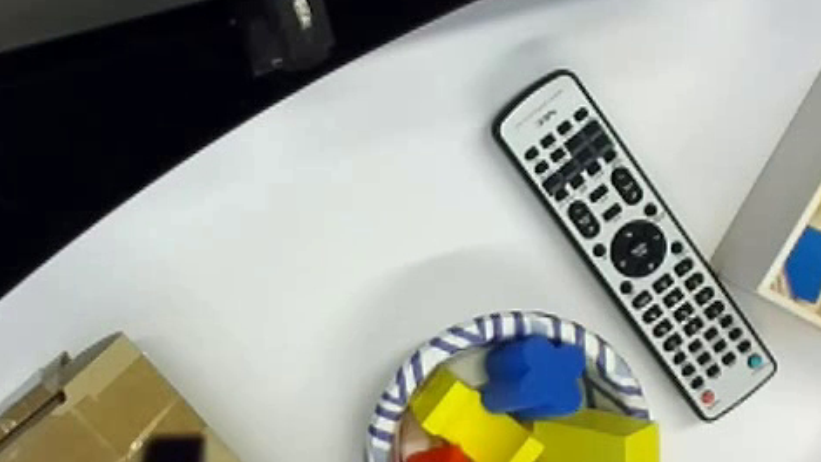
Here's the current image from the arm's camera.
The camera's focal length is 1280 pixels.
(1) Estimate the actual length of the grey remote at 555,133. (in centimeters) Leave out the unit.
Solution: 20.4
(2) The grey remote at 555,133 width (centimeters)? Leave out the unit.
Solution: 5.0
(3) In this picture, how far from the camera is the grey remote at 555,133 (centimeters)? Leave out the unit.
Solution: 63.8
